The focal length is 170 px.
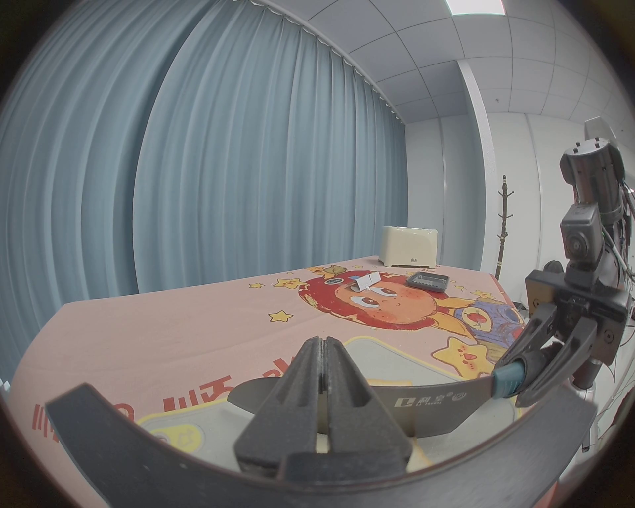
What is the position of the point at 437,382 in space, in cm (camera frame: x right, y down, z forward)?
(11.6, 12.4, 11.5)

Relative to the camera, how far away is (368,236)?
172.0cm

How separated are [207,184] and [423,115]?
2.945 metres

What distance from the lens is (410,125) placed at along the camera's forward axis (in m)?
2.123

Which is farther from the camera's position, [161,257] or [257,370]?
[161,257]

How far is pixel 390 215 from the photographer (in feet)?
6.591

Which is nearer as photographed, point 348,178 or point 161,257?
point 161,257

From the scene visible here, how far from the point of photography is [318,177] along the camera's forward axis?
3.929ft

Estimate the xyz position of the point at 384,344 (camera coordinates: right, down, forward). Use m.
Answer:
(0.084, 0.114, 0.186)

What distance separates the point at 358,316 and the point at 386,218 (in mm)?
1929

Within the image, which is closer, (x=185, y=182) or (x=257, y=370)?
(x=257, y=370)

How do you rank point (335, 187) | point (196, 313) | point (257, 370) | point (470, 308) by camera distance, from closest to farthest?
point (257, 370)
point (196, 313)
point (470, 308)
point (335, 187)

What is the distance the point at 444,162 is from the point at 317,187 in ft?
6.779

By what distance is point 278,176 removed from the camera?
3.226ft

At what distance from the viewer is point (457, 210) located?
184.5cm

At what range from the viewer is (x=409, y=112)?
188.1 centimetres

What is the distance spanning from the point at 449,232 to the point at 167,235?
9.314 ft

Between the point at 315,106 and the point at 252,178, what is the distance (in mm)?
810

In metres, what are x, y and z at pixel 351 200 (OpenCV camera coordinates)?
(0.320, -0.453, 1.468)

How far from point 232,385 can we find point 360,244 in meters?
1.605

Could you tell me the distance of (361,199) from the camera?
5.123 ft

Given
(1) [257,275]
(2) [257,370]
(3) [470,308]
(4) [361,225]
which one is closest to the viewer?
(2) [257,370]

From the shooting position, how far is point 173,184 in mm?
614
